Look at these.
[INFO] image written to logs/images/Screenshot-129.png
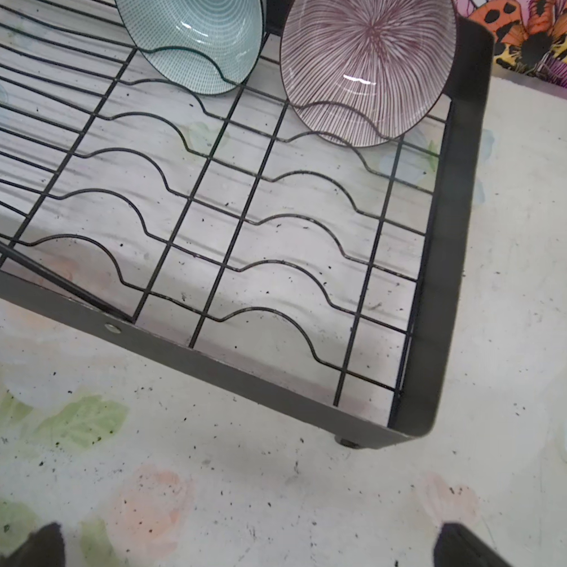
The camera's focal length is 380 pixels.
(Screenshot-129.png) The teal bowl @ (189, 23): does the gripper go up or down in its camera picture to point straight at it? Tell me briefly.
Needs to go up.
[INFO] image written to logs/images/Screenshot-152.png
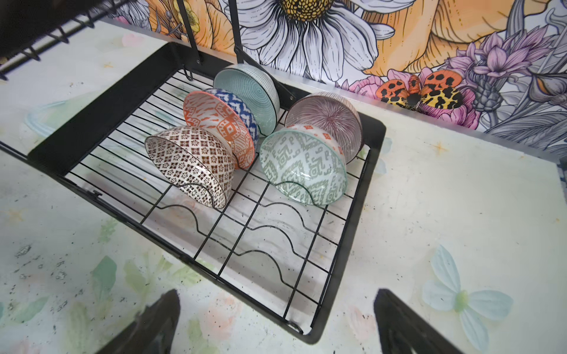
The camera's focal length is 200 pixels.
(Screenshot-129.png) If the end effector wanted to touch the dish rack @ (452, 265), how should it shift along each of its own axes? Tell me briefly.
To get to the dish rack @ (452, 265): 4.4 in right, 1.0 in up and 5.3 in forward.
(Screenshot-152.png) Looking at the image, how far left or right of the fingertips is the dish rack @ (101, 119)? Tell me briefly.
10.7 in left, approximately.
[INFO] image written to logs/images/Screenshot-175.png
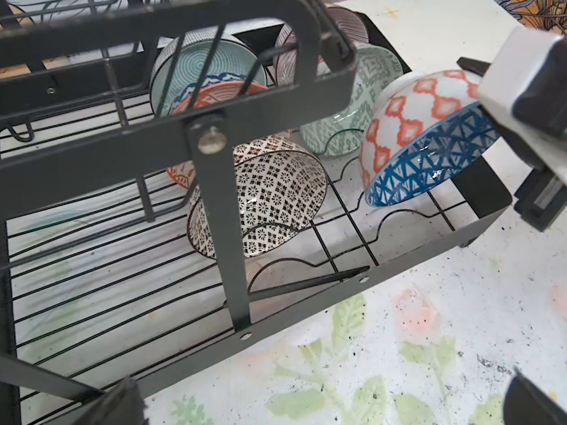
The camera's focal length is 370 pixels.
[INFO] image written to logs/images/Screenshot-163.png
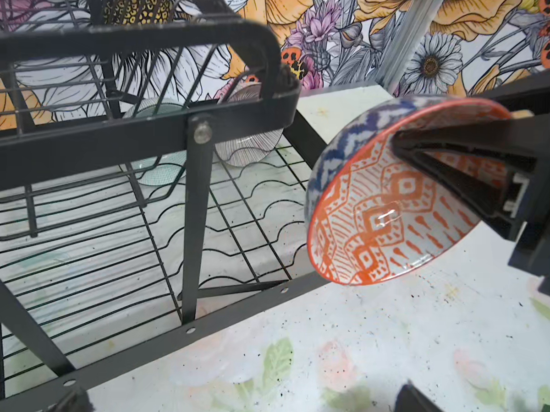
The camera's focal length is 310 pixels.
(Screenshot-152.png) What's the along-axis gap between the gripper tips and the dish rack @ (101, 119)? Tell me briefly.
10.4 in more.
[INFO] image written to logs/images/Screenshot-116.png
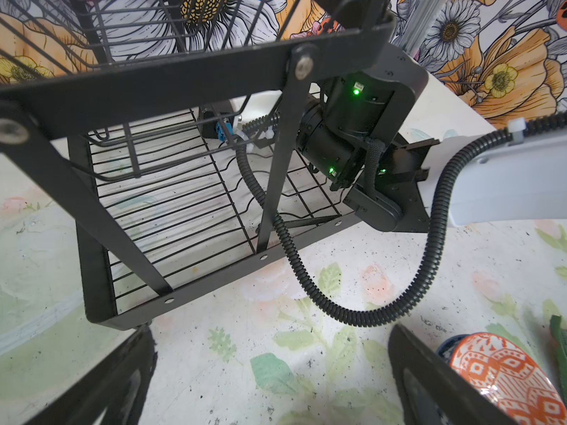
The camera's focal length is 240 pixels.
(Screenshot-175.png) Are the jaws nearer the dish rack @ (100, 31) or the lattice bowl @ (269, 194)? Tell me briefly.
It's the dish rack.
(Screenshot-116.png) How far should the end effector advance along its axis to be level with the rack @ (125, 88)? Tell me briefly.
I'd say 0.9 in.
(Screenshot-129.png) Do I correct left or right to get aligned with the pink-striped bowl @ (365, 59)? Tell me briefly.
Right.
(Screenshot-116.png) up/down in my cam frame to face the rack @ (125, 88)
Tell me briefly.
In the picture, up.
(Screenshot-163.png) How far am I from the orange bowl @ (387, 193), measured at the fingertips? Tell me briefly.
6.7 in, roughly.
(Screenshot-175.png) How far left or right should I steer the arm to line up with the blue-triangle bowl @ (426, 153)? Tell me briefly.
Estimate: 2.7 in right.
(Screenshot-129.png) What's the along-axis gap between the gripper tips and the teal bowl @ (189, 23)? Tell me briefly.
Roughly 11.8 in ahead of the tips.
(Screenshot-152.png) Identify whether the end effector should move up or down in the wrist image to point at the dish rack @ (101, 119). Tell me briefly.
Up.
